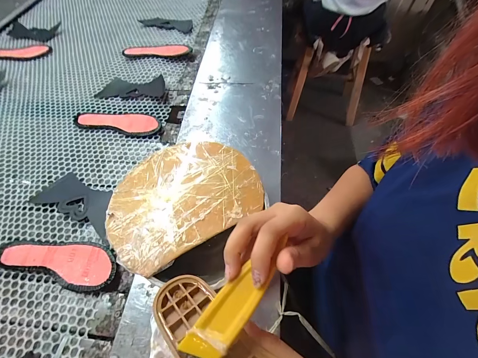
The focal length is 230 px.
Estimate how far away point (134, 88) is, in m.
0.688
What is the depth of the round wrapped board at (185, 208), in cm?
38.5
